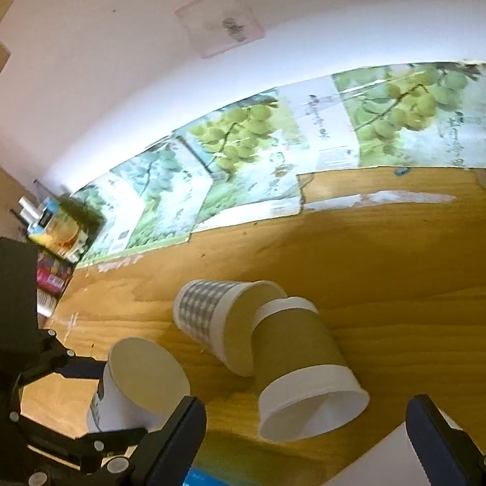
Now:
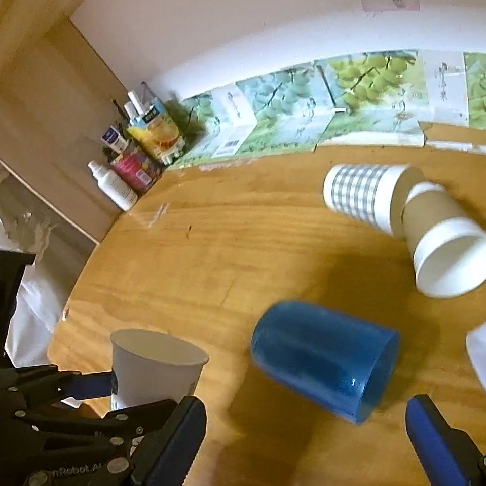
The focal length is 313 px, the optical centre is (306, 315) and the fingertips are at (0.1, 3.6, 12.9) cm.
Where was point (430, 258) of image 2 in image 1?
[272, 418]
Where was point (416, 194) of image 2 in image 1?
[261, 320]
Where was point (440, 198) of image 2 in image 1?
[293, 320]
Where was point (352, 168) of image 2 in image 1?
[199, 287]
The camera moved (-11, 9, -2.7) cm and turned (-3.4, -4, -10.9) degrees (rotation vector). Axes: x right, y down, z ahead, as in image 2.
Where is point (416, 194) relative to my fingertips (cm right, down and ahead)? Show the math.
Same point in image 1: (261, 320)
Lens distortion: too large to triangulate
Depth by eye ≈ 23.7 cm
Right of the camera ≈ 9.2 cm
Down from the camera ≈ -10.2 cm
From the fingertips = (right, down, depth) − fingertips = (9.2, -10.2, 23.7) − (0.1, 3.6, 12.9) = (9.1, -13.8, 10.8) cm
Would the fingertips close on that exact spot? no
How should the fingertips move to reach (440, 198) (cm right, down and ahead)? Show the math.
Same point in image 1: (293, 320)
Lens distortion: too large to triangulate
Depth by eye ≈ 22.3 cm
Right of the camera ≈ 10.7 cm
Down from the camera ≈ -9.4 cm
From the fingertips = (right, down, depth) − fingertips = (10.7, -9.4, 22.3) − (0.1, 3.6, 12.9) = (10.6, -13.0, 9.4) cm
Would the fingertips close on that exact spot? no
